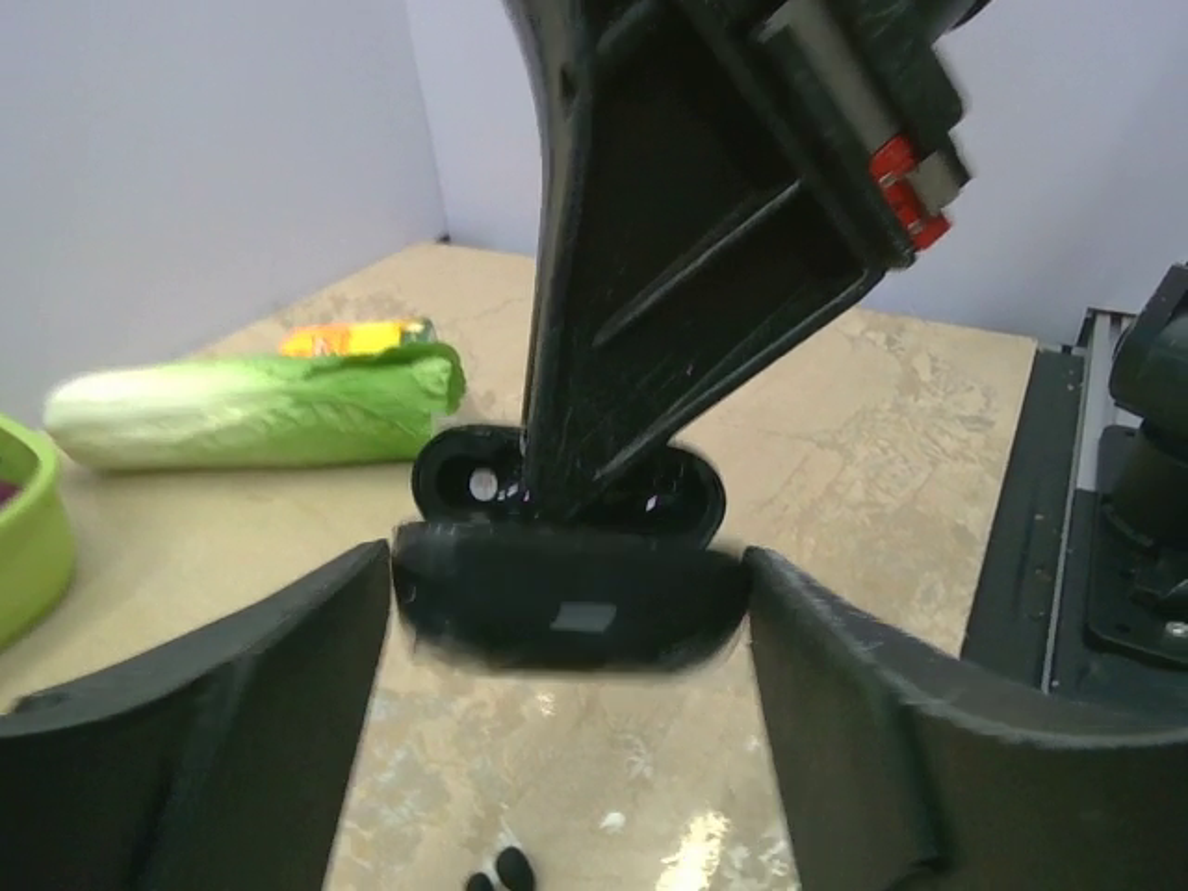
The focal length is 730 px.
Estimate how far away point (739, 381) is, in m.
0.14
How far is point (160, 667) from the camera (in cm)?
8.5
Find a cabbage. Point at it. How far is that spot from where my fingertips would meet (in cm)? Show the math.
Where the fingertips would meet: pixel (565, 571), depth ≈ 14.8 cm
Cabbage: pixel (245, 409), depth ≈ 48.0 cm
Ahead = object depth − fingertip depth = 48.0 − 14.8 = 33.2 cm
Right of the fingertips ≈ -23.2 cm
Down from the fingertips ≈ -5.2 cm
Total distance = √(ahead² + right² + down²) = √(33.2² + (-23.2)² + (-5.2)²) = 40.8 cm
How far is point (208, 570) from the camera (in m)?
0.44
